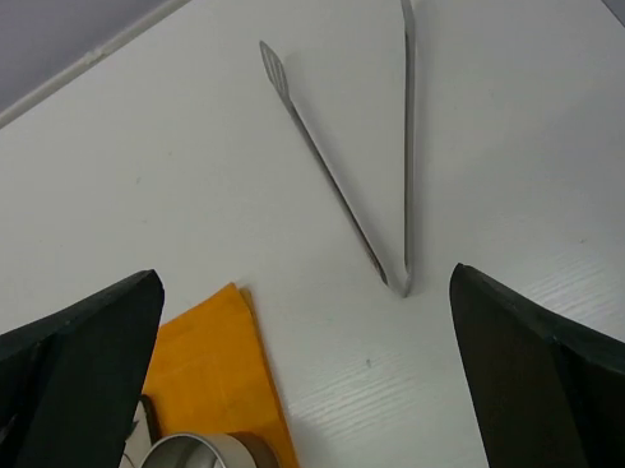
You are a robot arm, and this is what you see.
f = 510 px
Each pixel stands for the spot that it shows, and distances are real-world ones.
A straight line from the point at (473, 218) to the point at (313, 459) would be 21.5 cm long.
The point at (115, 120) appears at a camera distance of 57.1 cm.
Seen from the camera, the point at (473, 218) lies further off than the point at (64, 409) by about 28.2 cm.
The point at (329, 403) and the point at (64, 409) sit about 30.7 cm from each other.
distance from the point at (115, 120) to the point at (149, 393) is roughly 30.8 cm
